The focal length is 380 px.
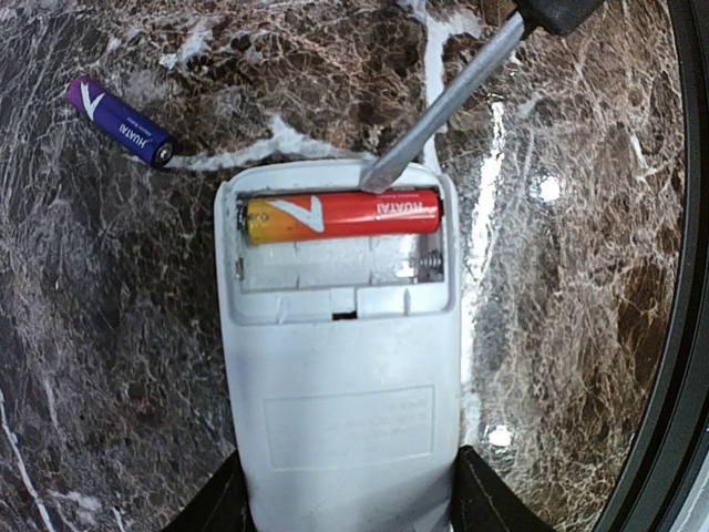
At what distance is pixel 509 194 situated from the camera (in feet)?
0.311

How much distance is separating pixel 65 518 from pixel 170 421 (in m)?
0.083

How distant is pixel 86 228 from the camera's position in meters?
0.095

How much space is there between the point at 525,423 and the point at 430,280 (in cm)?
5.7

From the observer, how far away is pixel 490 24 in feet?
0.302

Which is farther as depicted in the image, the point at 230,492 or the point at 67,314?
the point at 67,314

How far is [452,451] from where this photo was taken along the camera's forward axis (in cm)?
8.2

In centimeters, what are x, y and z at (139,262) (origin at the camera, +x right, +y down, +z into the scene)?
(-5.7, -0.1, 9.6)

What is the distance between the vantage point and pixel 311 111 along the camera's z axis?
94 mm

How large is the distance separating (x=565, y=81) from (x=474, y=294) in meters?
0.072

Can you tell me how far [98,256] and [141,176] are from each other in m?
0.027

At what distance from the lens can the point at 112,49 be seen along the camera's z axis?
0.302 ft

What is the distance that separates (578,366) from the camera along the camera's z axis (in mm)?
98

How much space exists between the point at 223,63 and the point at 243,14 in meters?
0.017

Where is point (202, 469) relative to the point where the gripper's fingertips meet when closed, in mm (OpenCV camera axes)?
(-46, 7, 7)

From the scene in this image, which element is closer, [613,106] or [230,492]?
[230,492]

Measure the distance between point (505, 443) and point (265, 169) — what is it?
3.97 inches

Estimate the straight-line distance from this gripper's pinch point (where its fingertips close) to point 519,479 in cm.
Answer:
5.5

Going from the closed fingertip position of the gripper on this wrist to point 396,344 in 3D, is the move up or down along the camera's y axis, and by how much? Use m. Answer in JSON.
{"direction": "up", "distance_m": 0.038}

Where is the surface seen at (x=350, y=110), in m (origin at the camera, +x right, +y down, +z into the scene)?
(0.001, -0.041, 0.094)

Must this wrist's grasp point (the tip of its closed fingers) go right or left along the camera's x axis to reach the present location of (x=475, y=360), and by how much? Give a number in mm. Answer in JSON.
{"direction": "right", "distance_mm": 33}

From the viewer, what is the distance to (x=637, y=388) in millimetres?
98

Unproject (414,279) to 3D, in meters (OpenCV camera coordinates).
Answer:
(0.016, 0.003, 0.086)

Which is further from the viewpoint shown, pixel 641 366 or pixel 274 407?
pixel 641 366

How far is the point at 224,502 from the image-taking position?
0.223ft
